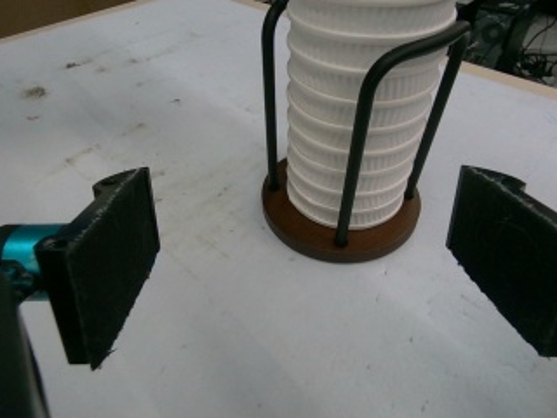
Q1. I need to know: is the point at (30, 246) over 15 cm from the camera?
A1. Nope.

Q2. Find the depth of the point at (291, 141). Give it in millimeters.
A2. 223 mm.

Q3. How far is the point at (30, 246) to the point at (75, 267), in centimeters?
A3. 1.8 cm.

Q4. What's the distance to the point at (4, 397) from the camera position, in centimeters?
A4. 4.3 cm.

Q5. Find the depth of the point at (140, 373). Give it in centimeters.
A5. 18.5 cm.

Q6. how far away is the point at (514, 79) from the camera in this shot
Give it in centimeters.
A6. 39.6 cm.

